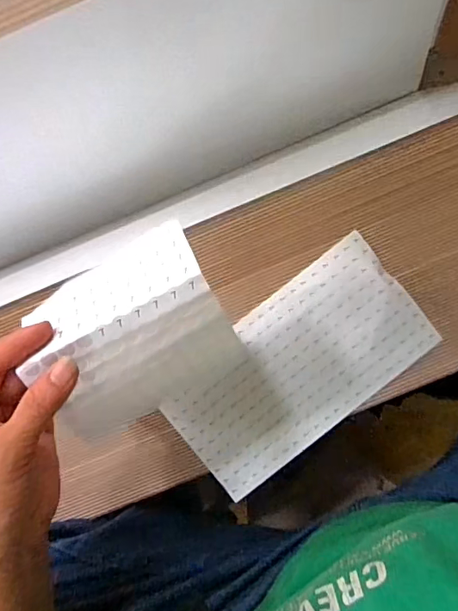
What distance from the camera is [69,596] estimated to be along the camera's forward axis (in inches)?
13.98

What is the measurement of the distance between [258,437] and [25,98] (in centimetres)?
53.9

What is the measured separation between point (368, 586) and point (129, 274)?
21.8 centimetres

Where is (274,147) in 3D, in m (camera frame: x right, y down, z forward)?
(0.075, -0.263, 0.814)

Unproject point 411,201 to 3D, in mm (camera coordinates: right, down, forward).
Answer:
(159, -90, 426)

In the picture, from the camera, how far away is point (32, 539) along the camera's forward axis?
11.11 inches

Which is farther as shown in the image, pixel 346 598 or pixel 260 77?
pixel 260 77

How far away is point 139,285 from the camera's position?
0.292 metres

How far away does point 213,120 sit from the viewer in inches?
30.25

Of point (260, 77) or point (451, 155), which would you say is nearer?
point (451, 155)

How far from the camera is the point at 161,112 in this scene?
0.751m

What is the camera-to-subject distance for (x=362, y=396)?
43.0 centimetres

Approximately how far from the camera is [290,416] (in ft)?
1.411

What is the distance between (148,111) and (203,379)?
1.605 ft

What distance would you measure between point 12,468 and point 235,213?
254mm

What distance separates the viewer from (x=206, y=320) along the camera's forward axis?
0.979 feet

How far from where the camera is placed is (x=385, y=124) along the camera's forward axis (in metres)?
0.659

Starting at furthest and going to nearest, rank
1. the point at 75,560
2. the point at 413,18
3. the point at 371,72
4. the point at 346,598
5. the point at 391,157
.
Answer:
the point at 371,72 > the point at 413,18 > the point at 391,157 > the point at 75,560 > the point at 346,598

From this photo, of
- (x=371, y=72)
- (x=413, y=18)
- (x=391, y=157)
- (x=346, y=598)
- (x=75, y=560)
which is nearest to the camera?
(x=346, y=598)

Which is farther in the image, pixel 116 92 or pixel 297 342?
pixel 116 92

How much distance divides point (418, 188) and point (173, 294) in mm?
263

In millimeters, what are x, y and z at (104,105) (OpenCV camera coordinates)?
(-182, -292, 713)

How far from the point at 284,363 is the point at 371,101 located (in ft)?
1.620
